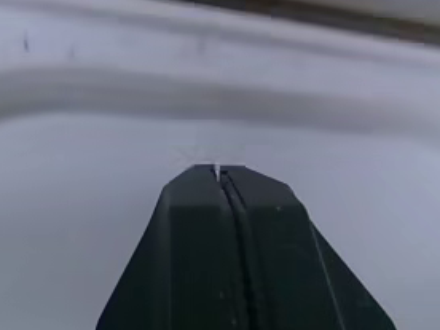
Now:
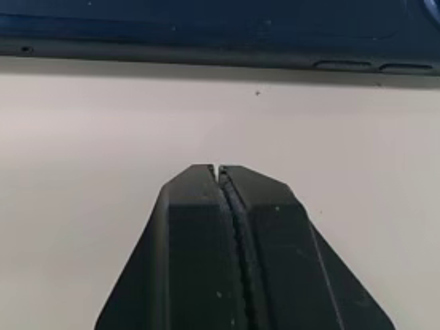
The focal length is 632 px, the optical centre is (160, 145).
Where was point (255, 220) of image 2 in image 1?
on the gripper
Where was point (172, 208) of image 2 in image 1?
on the gripper
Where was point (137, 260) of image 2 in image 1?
on the gripper
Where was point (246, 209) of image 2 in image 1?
on the gripper
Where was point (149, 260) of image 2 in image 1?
on the gripper
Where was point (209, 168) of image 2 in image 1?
on the gripper
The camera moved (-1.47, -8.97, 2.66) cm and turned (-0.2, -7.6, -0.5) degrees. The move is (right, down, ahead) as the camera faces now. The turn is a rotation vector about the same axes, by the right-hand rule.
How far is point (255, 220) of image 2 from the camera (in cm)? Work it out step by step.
Same point in image 1: it moves with the camera, so can't triangulate
Estimated depth ≈ 7.2 cm
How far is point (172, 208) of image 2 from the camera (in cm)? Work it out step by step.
Same point in image 1: it moves with the camera, so can't triangulate
Estimated depth ≈ 7.5 cm
